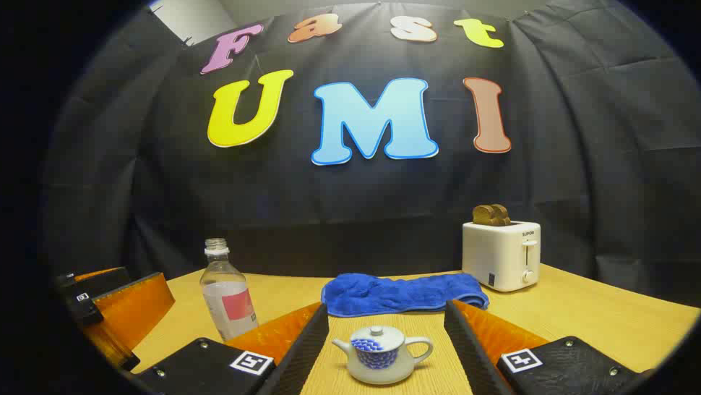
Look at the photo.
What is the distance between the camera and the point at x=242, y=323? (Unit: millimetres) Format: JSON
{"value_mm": 219}
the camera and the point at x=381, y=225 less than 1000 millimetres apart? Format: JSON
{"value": true}
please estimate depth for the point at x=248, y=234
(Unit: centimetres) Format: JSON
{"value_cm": 71.9}
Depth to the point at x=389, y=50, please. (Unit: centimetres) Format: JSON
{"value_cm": 71.2}
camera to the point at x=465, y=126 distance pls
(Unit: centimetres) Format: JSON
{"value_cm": 65.4}
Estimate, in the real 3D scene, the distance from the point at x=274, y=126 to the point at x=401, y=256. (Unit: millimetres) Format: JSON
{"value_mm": 631}
